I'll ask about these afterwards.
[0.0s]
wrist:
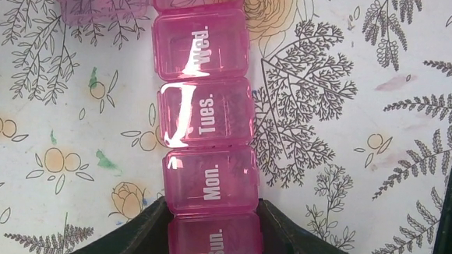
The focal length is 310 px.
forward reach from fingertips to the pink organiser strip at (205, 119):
0.6 in.
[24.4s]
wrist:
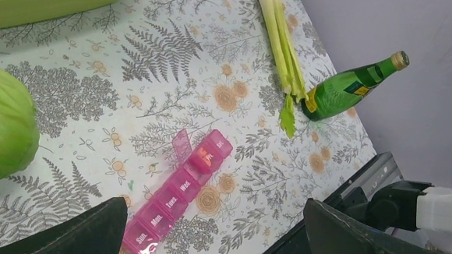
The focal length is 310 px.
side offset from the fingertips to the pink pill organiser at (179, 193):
Left: 1.8 in.
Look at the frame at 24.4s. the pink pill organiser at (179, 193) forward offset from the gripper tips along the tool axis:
5.2 in.
